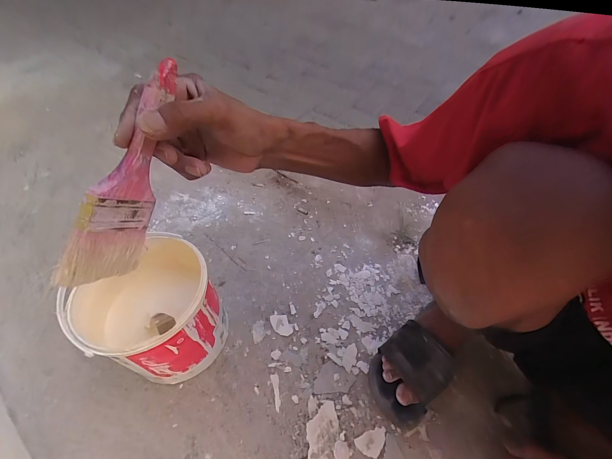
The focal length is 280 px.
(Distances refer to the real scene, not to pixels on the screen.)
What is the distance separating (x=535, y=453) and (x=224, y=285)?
1.860 ft

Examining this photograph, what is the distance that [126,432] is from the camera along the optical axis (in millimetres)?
446

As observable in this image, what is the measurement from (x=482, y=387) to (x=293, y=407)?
311 millimetres

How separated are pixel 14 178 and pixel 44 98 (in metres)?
0.426

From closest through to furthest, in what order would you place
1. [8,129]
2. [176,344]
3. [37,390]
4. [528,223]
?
[528,223], [176,344], [37,390], [8,129]

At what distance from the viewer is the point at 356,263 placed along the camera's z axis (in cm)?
66.0

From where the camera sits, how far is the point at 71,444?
0.435m

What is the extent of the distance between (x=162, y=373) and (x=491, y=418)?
548 millimetres

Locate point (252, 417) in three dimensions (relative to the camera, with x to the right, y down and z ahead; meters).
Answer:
(-0.086, 0.303, 0.457)

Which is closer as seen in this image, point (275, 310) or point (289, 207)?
point (275, 310)

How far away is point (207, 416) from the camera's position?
459 millimetres

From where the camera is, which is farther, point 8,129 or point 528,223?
point 8,129

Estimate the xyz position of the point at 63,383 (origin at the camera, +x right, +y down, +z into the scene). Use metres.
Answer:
(-0.416, 0.264, 0.487)

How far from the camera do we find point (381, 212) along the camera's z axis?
769 mm

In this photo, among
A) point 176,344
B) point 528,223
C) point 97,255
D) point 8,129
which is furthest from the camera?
point 8,129

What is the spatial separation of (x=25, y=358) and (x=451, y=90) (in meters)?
1.652

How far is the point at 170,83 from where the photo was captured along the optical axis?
211 mm

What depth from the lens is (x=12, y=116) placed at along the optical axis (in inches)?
39.25

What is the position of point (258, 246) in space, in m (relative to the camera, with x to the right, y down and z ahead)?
(-0.114, 0.041, 0.678)

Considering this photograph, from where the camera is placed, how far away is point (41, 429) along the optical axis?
44.5 centimetres

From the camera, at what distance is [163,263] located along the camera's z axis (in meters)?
0.489

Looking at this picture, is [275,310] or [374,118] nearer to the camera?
[275,310]

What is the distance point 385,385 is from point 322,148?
15.21 inches
